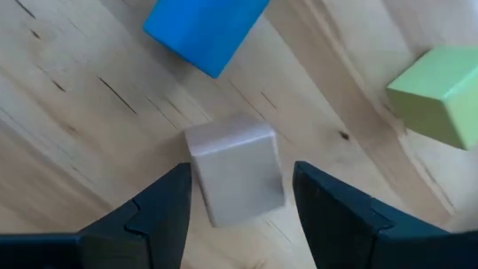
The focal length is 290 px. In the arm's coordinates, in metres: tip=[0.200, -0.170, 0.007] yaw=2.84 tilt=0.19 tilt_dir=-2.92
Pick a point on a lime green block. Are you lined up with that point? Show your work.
Lime green block: at (448, 93)
Going straight down, the gripper lands at: (247, 174)
Gap right in the image ≈ 0.077 m
Gap up in the image ≈ 0.029 m
Image right, in the arm's axes = (cos(yaw), sin(yaw)) = (cos(2.84), sin(2.84)) = (-0.955, 0.297)
Image up, in the arm's axes = (-sin(yaw), cos(yaw)) = (-0.297, -0.955)
Move = gap right × image right + gap up × image up = 0.077 × (-0.955, 0.297) + 0.029 × (-0.297, -0.955) = (-0.082, -0.005) m
New position = tip + move = (0.200, -0.170) + (-0.082, -0.005) = (0.118, -0.175) m
Length of the move = √((-0.082)² + (-0.005)²) = 0.082 m
Lined up (within 0.02 m)? 0.082 ≥ 0.02, so no
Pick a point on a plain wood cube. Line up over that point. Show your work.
Plain wood cube: at (235, 173)
Going straight down, the gripper lands at: (247, 174)
Gap right in the image ≈ -0.007 m
Gap up in the image ≈ 0.004 m
Image right, in the arm's axes = (cos(yaw), sin(yaw)) = (cos(2.84), sin(2.84)) = (-0.955, 0.297)
Image up, in the arm's axes = (-sin(yaw), cos(yaw)) = (-0.297, -0.955)
Move = gap right × image right + gap up × image up = -0.007 × (-0.955, 0.297) + 0.004 × (-0.297, -0.955) = (0.005, -0.006) m
New position = tip + move = (0.200, -0.170) + (0.005, -0.006) = (0.205, -0.176) m
Length of the move = √(0.005² + (-0.006)²) = 0.008 m
Already lined up (within 0.02 m)? 0.008 < 0.02, so yes
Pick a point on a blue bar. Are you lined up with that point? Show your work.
Blue bar: at (217, 4)
Going straight down, the gripper lands at: (247, 174)
Gap right in the image ≈ -0.013 m
Gap up in the image ≈ 0.058 m
Image right, in the arm's axes = (cos(yaw), sin(yaw)) = (cos(2.84), sin(2.84)) = (-0.955, 0.297)
Image up, in the arm's axes = (-sin(yaw), cos(yaw)) = (-0.297, -0.955)
Move = gap right × image right + gap up × image up = -0.013 × (-0.955, 0.297) + 0.058 × (-0.297, -0.955) = (-0.005, -0.059) m
New position = tip + move = (0.200, -0.170) + (-0.005, -0.059) = (0.195, -0.229) m
Length of the move = √((-0.005)² + (-0.059)²) = 0.059 m
Lined up (within 0.02 m)? 0.059 ≥ 0.02, so no
